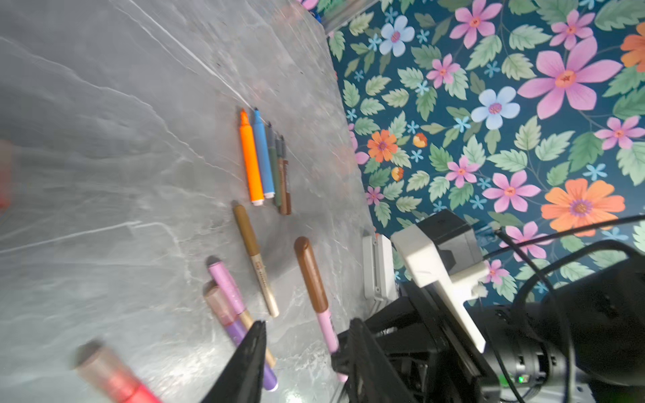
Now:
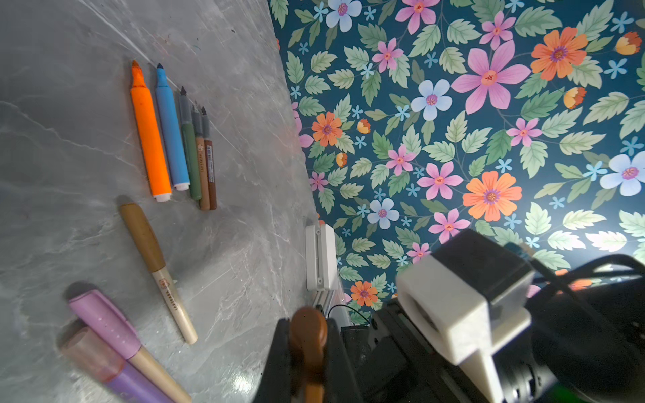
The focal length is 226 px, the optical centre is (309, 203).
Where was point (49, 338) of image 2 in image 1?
[199, 288]
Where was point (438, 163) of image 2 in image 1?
[508, 173]
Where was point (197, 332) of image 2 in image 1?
[278, 309]
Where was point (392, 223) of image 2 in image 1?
hidden
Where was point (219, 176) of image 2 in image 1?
[293, 188]
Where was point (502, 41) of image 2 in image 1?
[579, 39]
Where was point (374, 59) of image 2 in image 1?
[429, 77]
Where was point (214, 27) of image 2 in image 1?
[289, 72]
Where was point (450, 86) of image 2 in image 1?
[517, 92]
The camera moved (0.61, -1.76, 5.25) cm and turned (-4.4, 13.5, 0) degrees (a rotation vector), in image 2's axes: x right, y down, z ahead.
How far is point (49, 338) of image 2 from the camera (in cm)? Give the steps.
In image 1: (199, 288)
Lens distortion: small, but non-square pixels can throw off triangulation
Depth by eye ≈ 13.8 cm
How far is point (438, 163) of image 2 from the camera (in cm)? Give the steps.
In image 1: (508, 173)
Lens distortion: small
With the camera's turn undone = (508, 173) rotated by (4.4, -13.5, 0) degrees = (430, 161)
Disparity in x = 430 − 438 = -8 px, too small to triangulate
Depth by eye ≈ 58.5 cm
